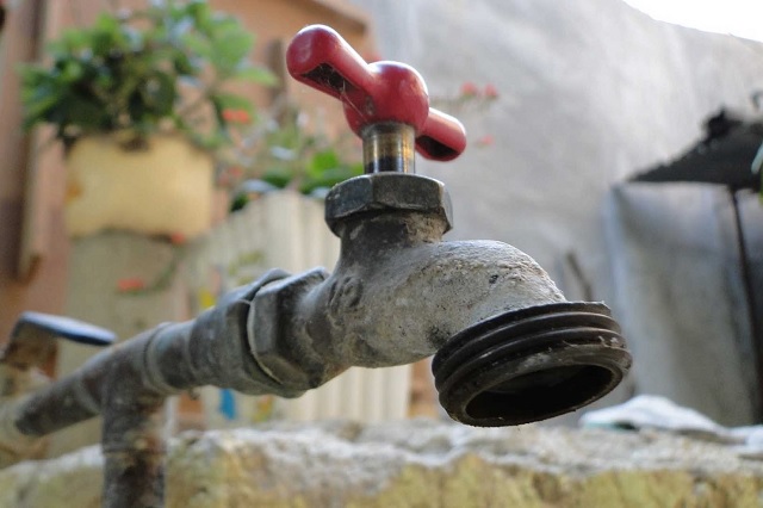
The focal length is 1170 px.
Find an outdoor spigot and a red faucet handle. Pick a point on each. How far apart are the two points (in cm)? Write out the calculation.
Outdoor spigot: at (426, 273), depth ≈ 24.1 cm
Red faucet handle: at (372, 90), depth ≈ 25.6 cm
Difference in the image plane ≈ 4.1 cm
Depth difference = 25.6 − 24.1 = 1.5 cm
Distance = √(difference in the image plane² + depth difference²) = √(4.1² + 1.5²) = 4.4 cm
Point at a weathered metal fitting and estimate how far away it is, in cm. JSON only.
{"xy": [388, 197], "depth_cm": 25.3}
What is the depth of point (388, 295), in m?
0.244
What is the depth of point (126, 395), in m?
0.307
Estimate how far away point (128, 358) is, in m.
0.308
